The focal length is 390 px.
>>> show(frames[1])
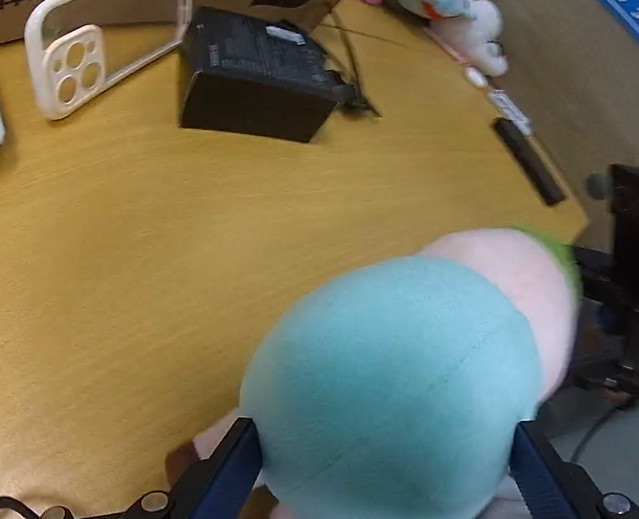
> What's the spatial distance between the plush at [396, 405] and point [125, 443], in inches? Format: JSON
{"estimate_in": 4.4}
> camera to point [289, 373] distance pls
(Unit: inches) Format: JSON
{"estimate_in": 4.1}
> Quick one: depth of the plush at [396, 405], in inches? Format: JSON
{"estimate_in": 3.6}
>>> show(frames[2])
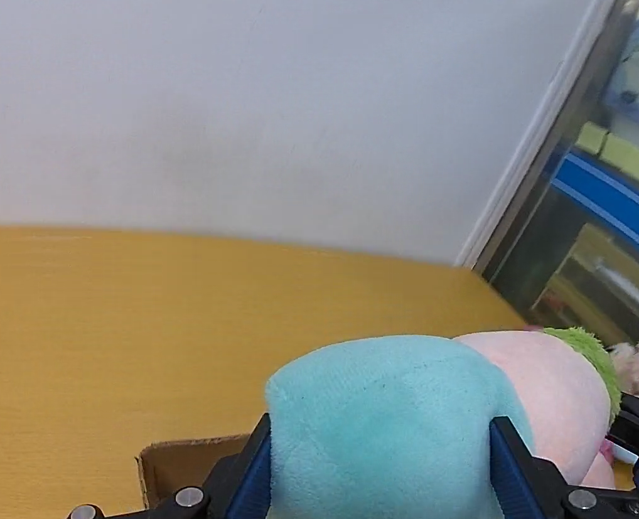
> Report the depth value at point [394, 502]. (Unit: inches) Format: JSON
{"estimate_in": 3.4}
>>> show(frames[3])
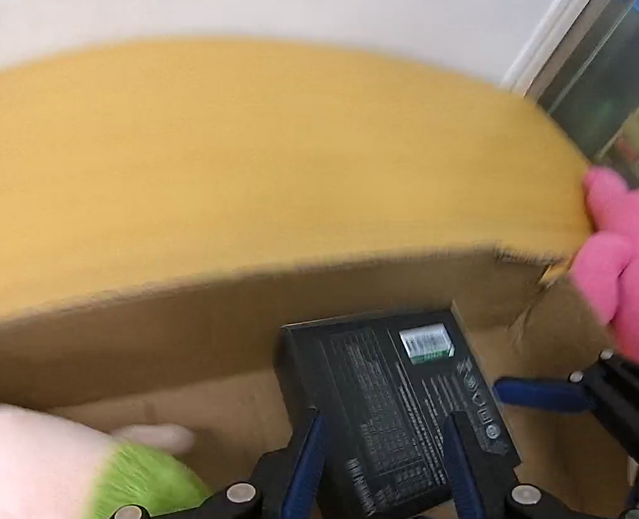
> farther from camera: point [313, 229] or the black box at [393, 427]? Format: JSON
{"estimate": "point [313, 229]"}
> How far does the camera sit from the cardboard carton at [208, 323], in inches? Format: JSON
{"estimate_in": 6.8}
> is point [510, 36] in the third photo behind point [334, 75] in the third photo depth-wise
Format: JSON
{"estimate": true}
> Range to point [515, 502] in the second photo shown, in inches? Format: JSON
{"estimate_in": 2.8}
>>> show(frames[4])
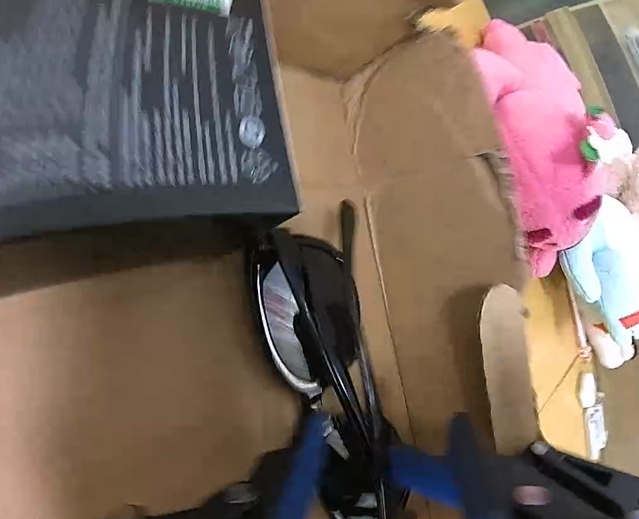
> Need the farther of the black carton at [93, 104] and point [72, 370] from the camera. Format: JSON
{"estimate": "point [72, 370]"}
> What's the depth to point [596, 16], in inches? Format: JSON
{"estimate_in": 17.4}
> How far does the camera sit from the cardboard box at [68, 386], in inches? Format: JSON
{"estimate_in": 3.3}
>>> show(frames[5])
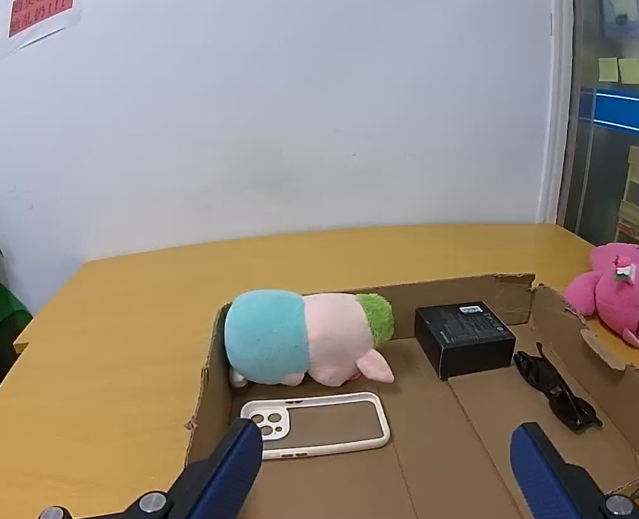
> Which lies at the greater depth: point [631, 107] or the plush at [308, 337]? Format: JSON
{"estimate": "point [631, 107]"}
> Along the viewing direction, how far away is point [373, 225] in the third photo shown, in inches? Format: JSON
{"estimate_in": 12.4}
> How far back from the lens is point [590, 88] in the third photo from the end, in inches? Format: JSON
{"estimate_in": 24.9}
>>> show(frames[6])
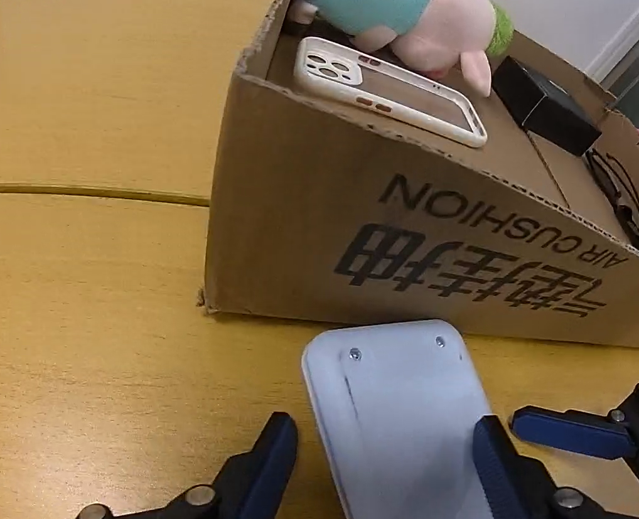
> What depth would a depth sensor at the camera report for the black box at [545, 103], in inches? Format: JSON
{"estimate_in": 12.4}
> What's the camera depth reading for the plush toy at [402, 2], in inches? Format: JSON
{"estimate_in": 9.9}
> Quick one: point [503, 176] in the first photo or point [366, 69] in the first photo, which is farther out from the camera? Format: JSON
{"estimate": "point [503, 176] in the first photo"}
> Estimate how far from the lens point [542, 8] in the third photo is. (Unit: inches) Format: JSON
{"estimate_in": 21.6}
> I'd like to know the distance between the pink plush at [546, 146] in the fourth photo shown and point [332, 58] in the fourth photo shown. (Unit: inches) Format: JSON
{"estimate_in": 6.2}
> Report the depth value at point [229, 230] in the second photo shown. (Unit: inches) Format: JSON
{"estimate_in": 29.4}
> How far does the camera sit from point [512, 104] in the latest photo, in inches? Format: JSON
{"estimate_in": 14.0}
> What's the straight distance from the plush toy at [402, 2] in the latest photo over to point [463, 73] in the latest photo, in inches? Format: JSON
{"estimate_in": 3.4}
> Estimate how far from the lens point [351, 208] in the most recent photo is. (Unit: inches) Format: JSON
{"estimate_in": 3.9}
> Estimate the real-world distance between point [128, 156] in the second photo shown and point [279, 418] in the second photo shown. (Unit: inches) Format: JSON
{"estimate_in": 25.0}
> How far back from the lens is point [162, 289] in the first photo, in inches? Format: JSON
{"estimate_in": 6.9}
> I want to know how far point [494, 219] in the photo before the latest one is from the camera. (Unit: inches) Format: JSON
{"estimate_in": 40.2}
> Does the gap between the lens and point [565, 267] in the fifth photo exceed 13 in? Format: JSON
{"estimate": true}
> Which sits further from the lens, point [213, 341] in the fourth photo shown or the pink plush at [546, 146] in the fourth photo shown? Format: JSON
{"estimate": "pink plush at [546, 146] in the fourth photo shown"}
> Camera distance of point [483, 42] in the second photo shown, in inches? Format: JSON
{"estimate_in": 26.7}
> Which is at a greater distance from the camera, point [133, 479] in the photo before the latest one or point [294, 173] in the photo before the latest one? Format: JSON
{"estimate": "point [294, 173] in the photo before the latest one"}
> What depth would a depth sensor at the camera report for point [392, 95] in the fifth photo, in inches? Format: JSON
{"estimate_in": 34.1}
